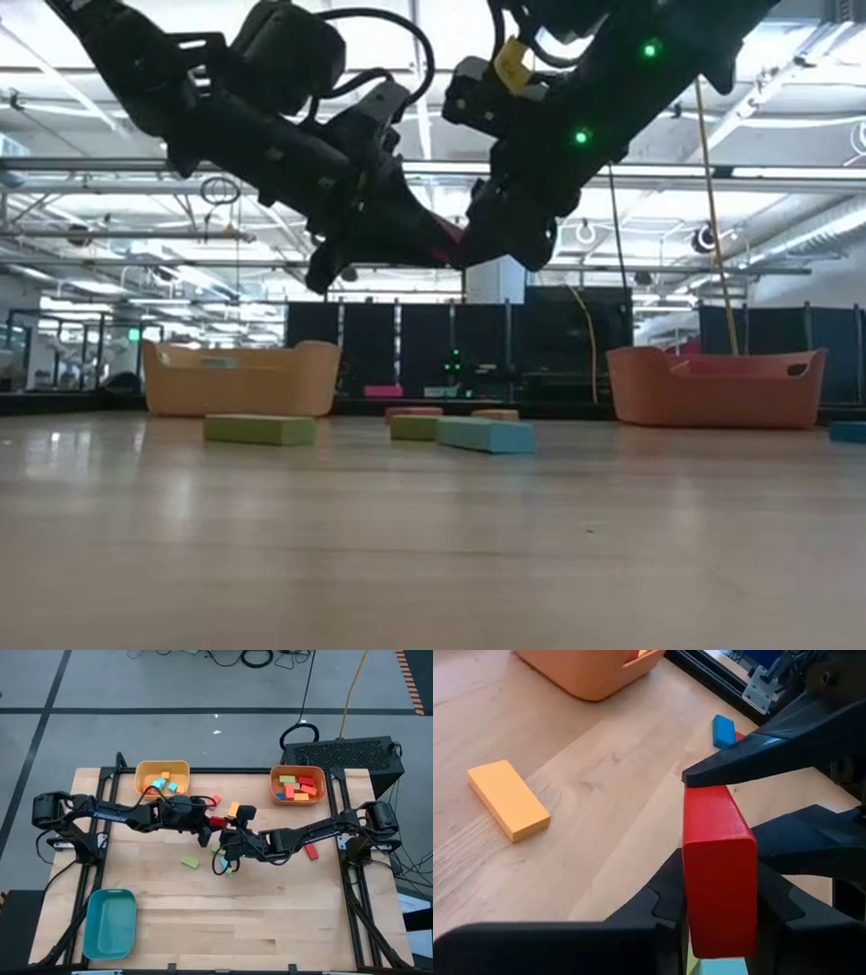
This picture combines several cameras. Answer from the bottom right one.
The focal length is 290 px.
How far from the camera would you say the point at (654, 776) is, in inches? approximately 12.4 inches
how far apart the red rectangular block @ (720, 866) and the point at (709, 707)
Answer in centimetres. approximately 43.0 centimetres
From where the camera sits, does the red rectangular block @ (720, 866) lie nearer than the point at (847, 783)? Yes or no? yes
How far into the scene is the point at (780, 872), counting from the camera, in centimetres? approximately 10.8 centimetres
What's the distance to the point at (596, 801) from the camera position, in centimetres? approximately 26.8 centimetres
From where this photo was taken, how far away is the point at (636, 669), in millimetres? approximately 354 millimetres
